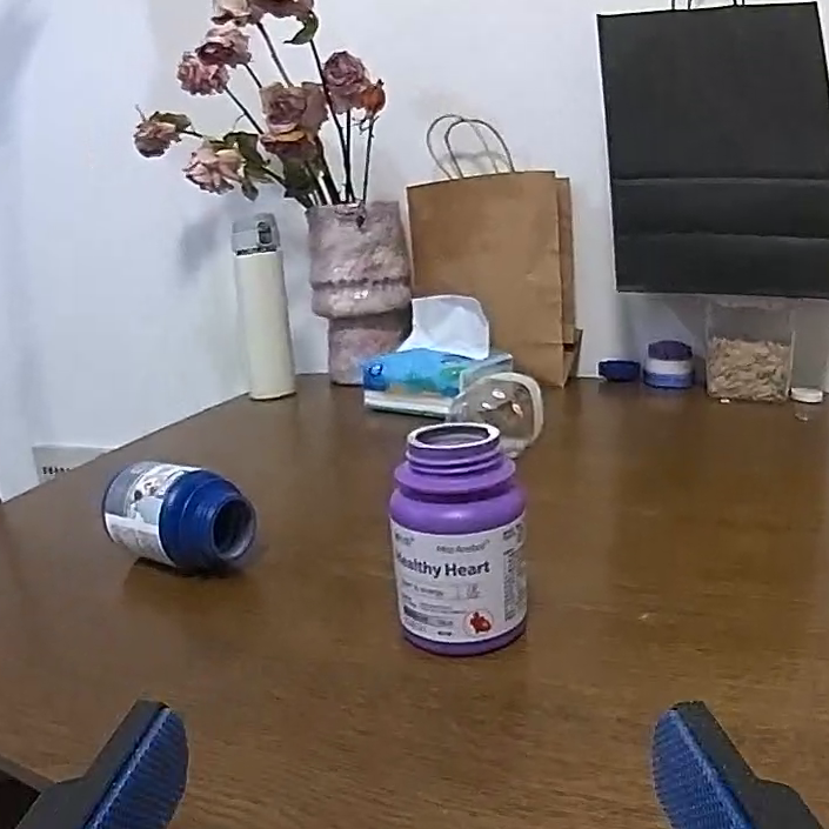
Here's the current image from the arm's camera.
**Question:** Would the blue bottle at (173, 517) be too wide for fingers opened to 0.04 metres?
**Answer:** Yes

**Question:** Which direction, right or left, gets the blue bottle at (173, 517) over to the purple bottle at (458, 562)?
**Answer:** Right

